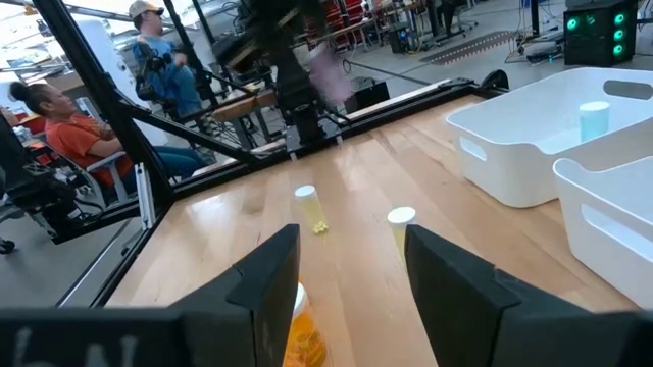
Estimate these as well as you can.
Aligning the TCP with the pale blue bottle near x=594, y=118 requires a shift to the right.
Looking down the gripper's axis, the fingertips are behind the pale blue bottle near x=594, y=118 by 24.8 cm.
